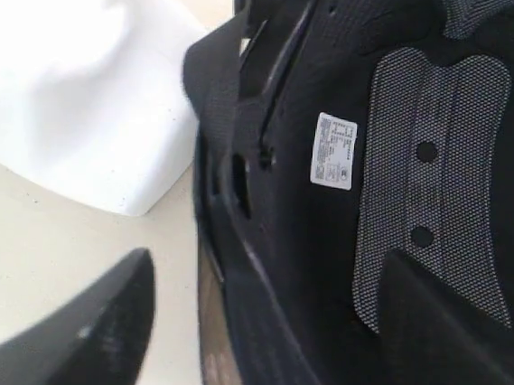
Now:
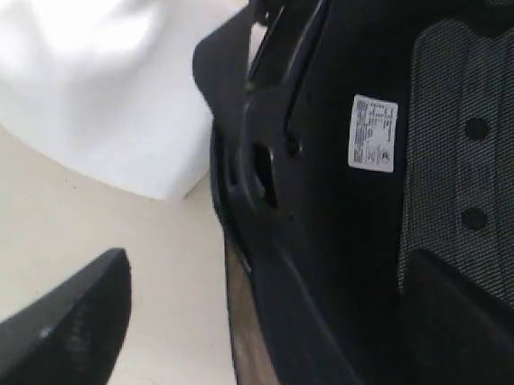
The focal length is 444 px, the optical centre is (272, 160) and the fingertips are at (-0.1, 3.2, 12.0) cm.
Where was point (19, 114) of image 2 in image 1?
out of view
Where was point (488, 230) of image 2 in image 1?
[434, 247]
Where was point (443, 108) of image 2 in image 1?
[397, 131]
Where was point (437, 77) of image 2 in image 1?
[394, 101]
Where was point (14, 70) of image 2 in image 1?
out of view
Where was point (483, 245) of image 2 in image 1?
[430, 262]
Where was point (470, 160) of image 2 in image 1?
[419, 181]
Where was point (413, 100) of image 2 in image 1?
[371, 121]
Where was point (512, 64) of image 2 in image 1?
[461, 94]
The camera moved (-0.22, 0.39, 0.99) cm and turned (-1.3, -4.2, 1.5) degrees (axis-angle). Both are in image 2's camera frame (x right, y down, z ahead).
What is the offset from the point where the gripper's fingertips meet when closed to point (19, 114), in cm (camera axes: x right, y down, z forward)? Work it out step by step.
Same point in image 1: out of view, so can't triangulate
Depth: about 24.2 cm
Right of the camera: about -13.6 cm
Down from the camera: about -2.5 cm
From the fingertips = (right, down, depth) - fingertips = (-13.6, -2.5, 24.2) - (-0.1, 3.2, 12.0) = (-13.5, -5.7, 12.2) cm
Between the fingers? no
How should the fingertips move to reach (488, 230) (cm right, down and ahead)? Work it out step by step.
Same point in image 1: (434, 247)
Lens distortion: small, but there's too little parallax to triangulate reliably
Depth: about 22.7 cm
Right of the camera: about 10.9 cm
Down from the camera: about 3.5 cm
From the fingertips = (right, down, depth) - fingertips = (10.9, 3.5, 22.7) - (-0.1, 3.2, 12.0) = (11.0, 0.3, 10.7) cm
Between the fingers? no
